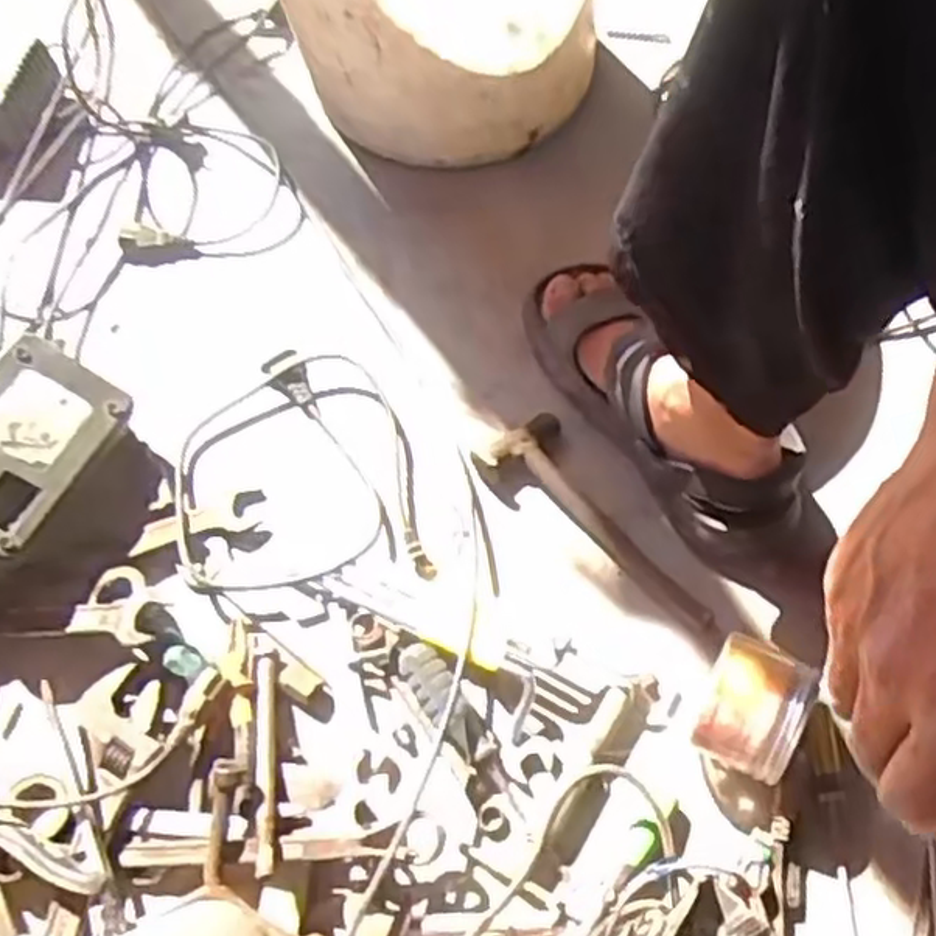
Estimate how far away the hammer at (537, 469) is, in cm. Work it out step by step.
Opposite edges: (529, 420), (706, 643)
Real span across the view ≈ 21.2 cm
Apparent span = √((706 − 529)² + (643 − 420)²) = 285 px
Focal length ≈ 1010 px
Distance from the camera = focal length × real span / apparent span = 1010 × 21.2 / 285 = 75.1 cm
